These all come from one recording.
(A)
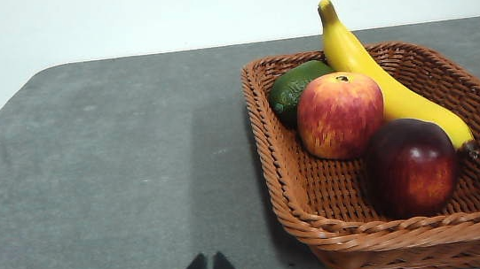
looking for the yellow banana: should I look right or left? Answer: right
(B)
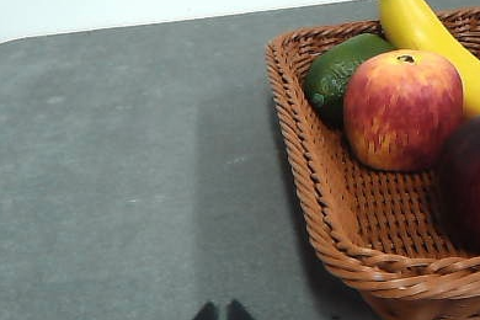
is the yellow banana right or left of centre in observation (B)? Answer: right
